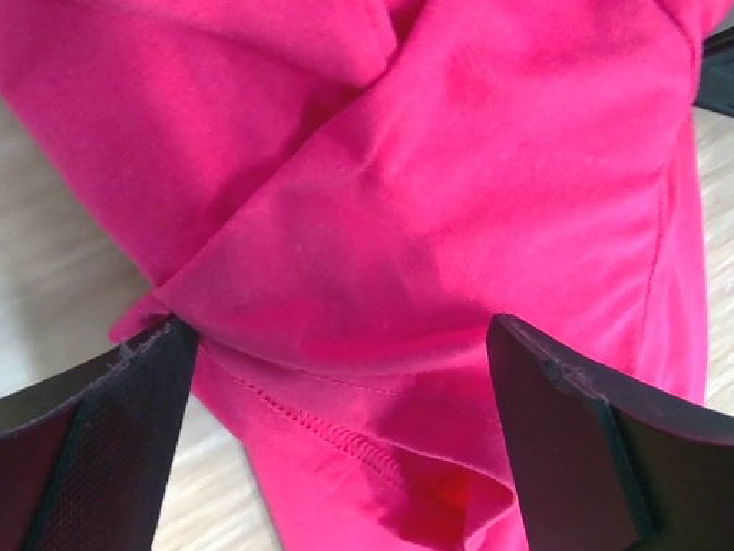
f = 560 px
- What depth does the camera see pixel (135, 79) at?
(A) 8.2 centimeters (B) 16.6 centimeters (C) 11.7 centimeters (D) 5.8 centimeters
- C
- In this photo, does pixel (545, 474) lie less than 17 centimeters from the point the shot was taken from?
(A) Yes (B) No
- A
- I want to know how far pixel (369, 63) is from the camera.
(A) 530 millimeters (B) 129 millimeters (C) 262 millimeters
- B
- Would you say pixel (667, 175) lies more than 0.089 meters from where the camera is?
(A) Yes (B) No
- A
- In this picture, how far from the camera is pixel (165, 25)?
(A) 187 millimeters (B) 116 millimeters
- B
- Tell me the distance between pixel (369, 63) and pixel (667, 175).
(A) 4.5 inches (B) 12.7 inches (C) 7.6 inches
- A
